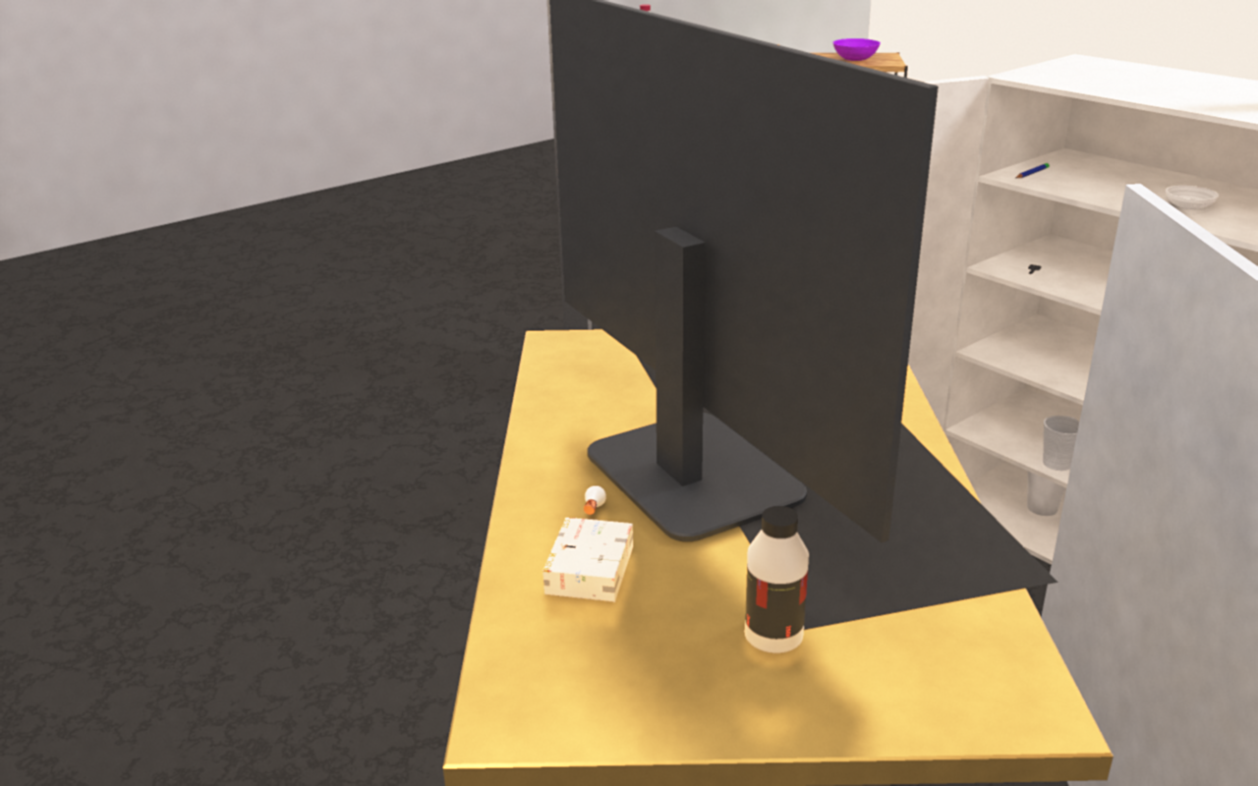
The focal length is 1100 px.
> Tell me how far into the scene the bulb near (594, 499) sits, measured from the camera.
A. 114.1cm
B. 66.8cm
A.
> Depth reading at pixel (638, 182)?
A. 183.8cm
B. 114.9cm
B.
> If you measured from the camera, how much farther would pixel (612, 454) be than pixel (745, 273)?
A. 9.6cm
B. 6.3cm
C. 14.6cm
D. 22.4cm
D.
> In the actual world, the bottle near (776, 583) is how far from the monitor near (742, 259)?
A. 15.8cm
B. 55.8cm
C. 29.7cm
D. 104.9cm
C.
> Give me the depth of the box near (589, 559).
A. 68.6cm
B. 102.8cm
B.
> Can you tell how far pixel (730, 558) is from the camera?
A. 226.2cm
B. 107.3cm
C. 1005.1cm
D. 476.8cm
B.
